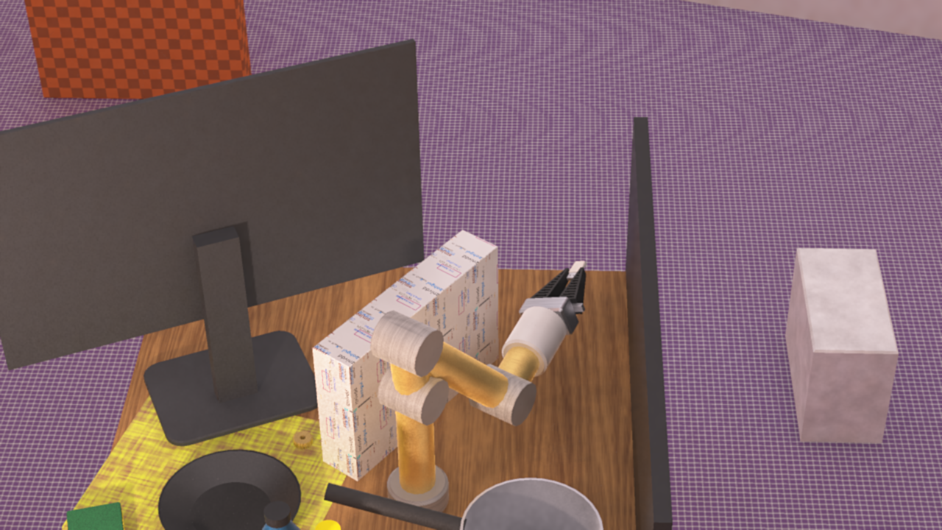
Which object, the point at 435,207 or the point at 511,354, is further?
the point at 435,207

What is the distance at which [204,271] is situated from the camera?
224.2 centimetres

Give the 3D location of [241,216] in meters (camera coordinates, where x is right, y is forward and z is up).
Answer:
(-0.294, 2.246, 0.063)

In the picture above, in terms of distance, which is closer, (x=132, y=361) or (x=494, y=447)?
(x=494, y=447)

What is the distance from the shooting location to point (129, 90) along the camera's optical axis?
447.1 centimetres

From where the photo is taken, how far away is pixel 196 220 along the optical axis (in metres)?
2.223

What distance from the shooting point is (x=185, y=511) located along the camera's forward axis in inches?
88.02

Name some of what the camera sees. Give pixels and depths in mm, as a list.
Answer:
- box (356,375): 2176 mm
- monitor (210,225): 2236 mm

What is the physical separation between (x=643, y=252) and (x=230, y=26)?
2.345m

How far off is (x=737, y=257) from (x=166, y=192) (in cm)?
203.2

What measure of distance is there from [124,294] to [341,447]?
340mm

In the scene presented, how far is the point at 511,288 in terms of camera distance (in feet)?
8.472

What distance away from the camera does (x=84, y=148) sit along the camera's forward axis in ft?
6.880

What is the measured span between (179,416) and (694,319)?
167.9 cm

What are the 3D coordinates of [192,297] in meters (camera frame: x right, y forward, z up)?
(-0.364, 2.293, -0.042)

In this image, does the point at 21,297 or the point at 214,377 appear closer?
the point at 21,297

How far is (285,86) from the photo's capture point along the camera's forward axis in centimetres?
215.5

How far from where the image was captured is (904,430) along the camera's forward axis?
138.64 inches
